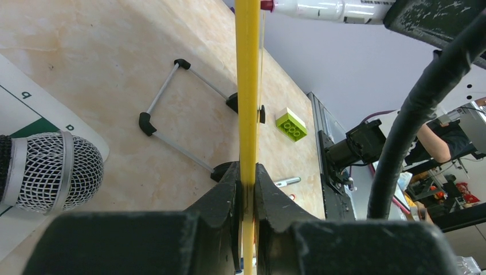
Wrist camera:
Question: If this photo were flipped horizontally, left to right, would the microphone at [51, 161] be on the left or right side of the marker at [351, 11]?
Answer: Right.

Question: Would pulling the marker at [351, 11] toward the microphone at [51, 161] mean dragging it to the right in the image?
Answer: No.

